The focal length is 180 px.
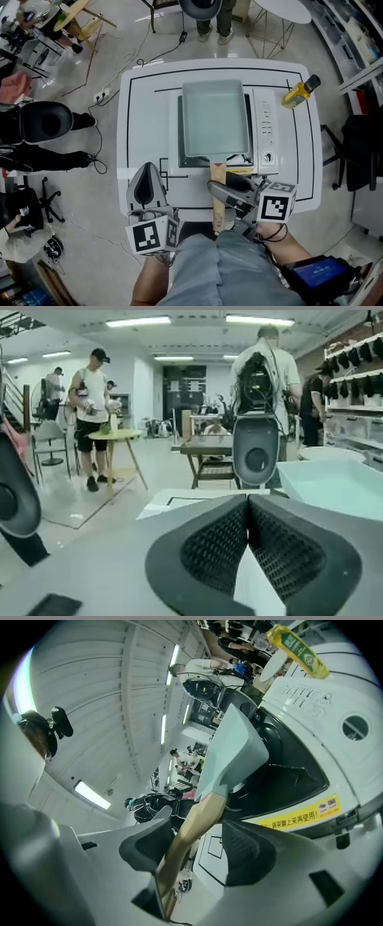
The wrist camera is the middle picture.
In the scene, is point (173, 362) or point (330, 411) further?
point (173, 362)

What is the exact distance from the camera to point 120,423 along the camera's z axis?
542.5cm

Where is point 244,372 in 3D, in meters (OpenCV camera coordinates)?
(0.339, -0.602, 1.049)

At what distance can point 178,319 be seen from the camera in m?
3.32

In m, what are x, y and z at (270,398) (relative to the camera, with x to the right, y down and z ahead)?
(0.523, -0.421, 1.054)

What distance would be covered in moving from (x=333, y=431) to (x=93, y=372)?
12.106ft

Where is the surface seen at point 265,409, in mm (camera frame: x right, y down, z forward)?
(483, -342, 1060)

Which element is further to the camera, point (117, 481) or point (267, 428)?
point (117, 481)

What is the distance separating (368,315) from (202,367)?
4.55 m

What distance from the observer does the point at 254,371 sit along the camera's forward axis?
102.5 cm

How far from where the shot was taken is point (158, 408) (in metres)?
5.95

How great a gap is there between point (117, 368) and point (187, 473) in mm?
4007

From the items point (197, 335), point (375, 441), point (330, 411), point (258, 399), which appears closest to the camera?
point (258, 399)

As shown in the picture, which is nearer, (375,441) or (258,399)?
(258,399)

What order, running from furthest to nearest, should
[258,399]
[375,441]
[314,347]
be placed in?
[314,347]
[375,441]
[258,399]

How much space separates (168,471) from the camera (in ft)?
10.79

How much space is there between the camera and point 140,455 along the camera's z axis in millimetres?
4285

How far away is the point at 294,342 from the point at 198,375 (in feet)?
10.26

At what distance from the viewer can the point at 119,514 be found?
84.10 inches

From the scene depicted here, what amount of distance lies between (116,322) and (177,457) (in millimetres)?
3038

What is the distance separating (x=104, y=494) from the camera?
2562mm

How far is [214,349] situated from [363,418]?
15.043 feet

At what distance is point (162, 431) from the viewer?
6.12m
